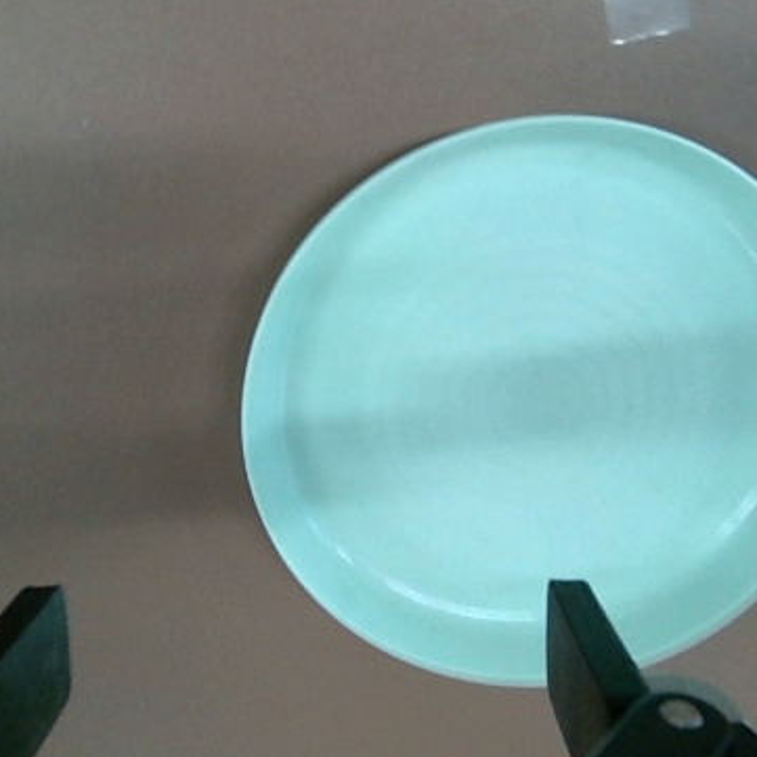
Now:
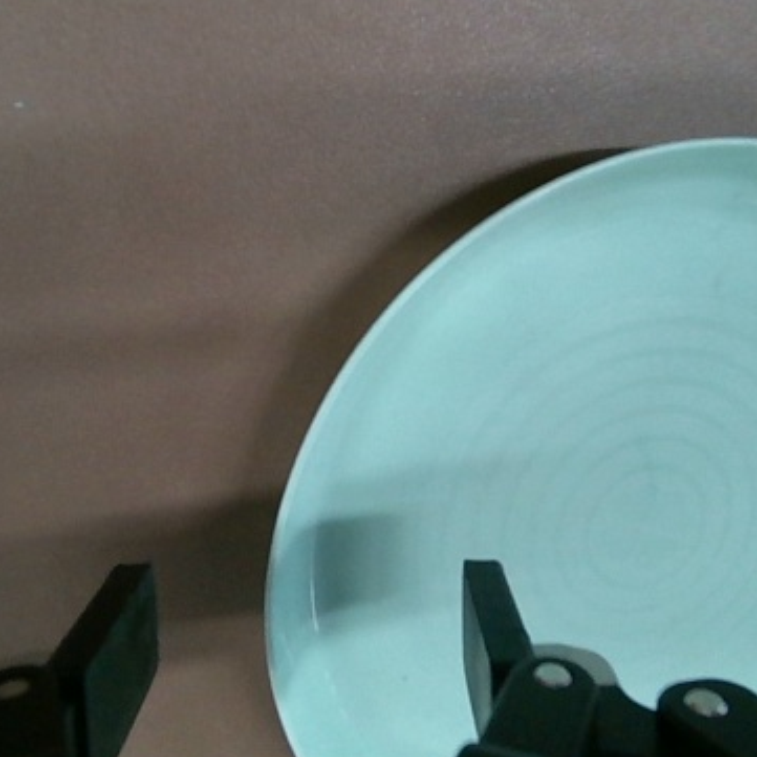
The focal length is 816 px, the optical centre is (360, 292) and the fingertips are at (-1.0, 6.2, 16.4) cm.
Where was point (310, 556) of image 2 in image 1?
[279, 439]
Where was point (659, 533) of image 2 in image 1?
[552, 410]
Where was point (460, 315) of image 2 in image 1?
[369, 255]
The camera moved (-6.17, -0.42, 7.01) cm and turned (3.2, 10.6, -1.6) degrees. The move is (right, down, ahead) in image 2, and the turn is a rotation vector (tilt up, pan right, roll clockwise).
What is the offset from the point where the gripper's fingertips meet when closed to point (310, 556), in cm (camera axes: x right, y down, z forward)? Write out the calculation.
In image 1: (279, 439)
Lens distortion: small
Corrected for the turn = (279, 439) rotated by (-3.2, -10.6, 1.6) degrees = (115, 489)
Disparity in x = 115 - 310 = -195 px
Pixels from centre = 115 - 360 = -245 px
Depth = (focal length · move right - pixels from centre · move ahead) / disparity = (816 · (-6.17) - (-245) · 7.01) / (-195) = (-5034.72 - (-1717.45)) / (-195) = -3317.27 / (-195) = 17.0 cm
Right of the camera = (x - centre x) · depth / focal length = (310 - 360) · 17.0 / 816 = -1.0 cm
Down from the camera = (y - centre y) · depth / focal length = (556 - 292) · 17.0 / 816 = 5.5 cm
Offset = (right, down, depth) - fingertips = (-1.0, 5.5, 17.0) - (-1.0, 6.2, 16.4) = (0.0, -0.7, 0.6) cm
Is that point where the fingertips would close? maybe
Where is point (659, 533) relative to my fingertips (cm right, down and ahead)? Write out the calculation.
In image 1: (552, 410)
Lens distortion: small
Corrected for the turn = (552, 410) rotated by (-3.2, -10.6, 1.6) degrees = (395, 457)
Disparity in x = 395 - 659 = -264 px
Pixels from centre = 395 - 360 = 35 px
Depth = (focal length · move right - pixels from centre · move ahead) / disparity = (816 · (-6.17) - 35 · 7.01) / (-264) = (-5034.72 - 245.35) / (-264) = -5280.07 / (-264) = 20.0 cm
Right of the camera = (x - centre x) · depth / focal length = (659 - 360) · 20.0 / 816 = 7.3 cm
Down from the camera = (y - centre y) · depth / focal length = (533 - 292) · 20.0 / 816 = 5.9 cm
Offset = (right, down, depth) - fingertips = (7.3, 5.9, 20.0) - (-1.0, 6.2, 16.4) = (8.3, -0.3, 3.6) cm
Is that point where the fingertips would close? no
